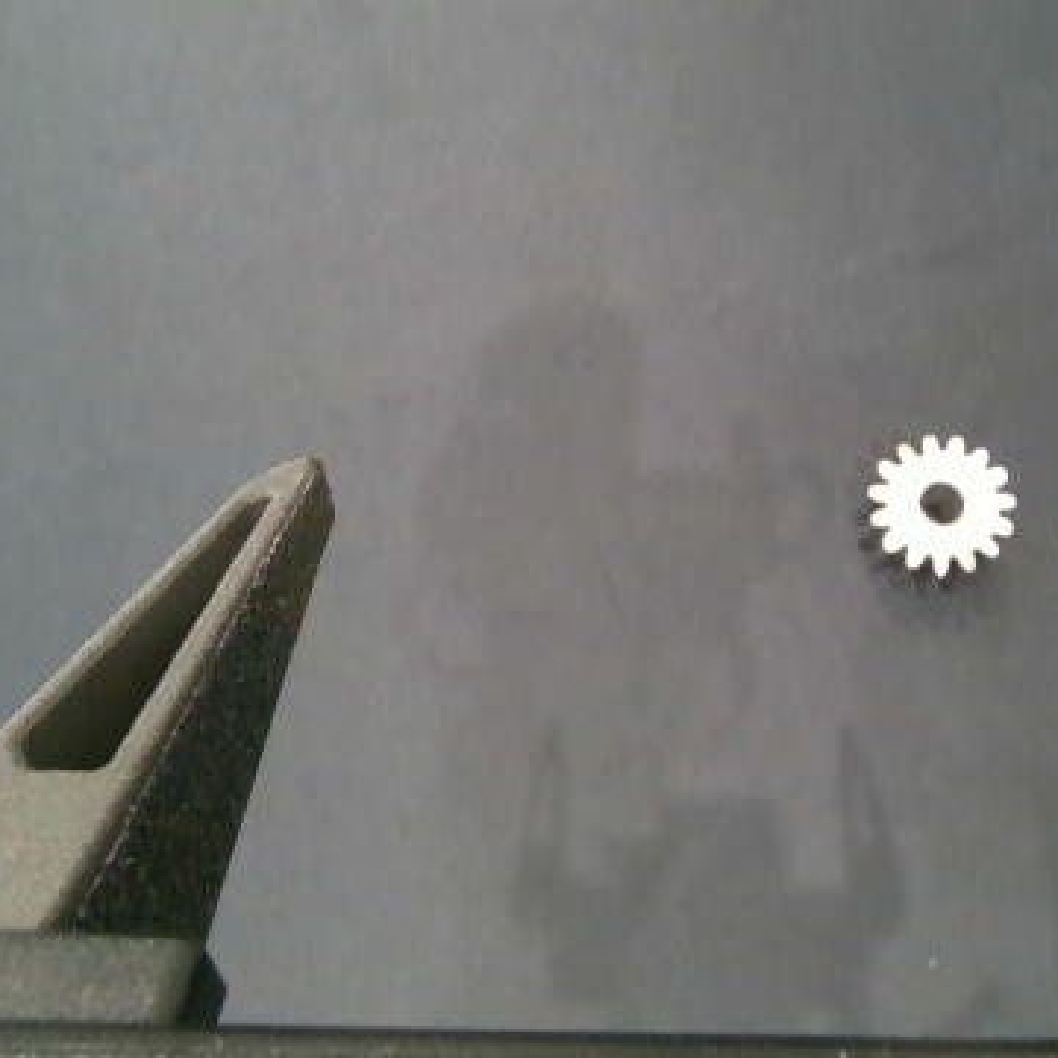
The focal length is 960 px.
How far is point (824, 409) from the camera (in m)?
0.370
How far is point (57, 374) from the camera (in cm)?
39.4
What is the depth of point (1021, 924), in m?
0.321
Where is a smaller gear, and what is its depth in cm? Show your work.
Pixel: (938, 501)
Edges: (873, 500), (1007, 514)
Size in the image = √((1007 - 873)² + (514 - 500)²) = 135 px
Real size ≈ 4.6 cm
Depth = focal length × real size / size in the image = 960 × 4.6 / 135 = 32.7 cm
